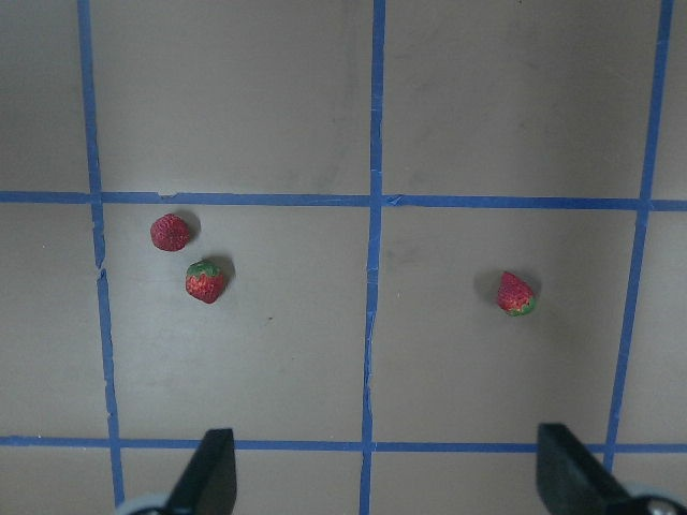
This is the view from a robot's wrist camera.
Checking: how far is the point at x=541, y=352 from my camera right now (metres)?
about 0.467 metres

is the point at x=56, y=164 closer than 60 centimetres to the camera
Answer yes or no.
yes

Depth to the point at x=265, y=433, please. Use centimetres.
about 48.2 centimetres

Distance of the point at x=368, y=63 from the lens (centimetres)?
about 41.5 centimetres

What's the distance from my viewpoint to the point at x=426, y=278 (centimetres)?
about 45.2 centimetres

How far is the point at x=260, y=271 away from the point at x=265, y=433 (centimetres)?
about 16.1 centimetres

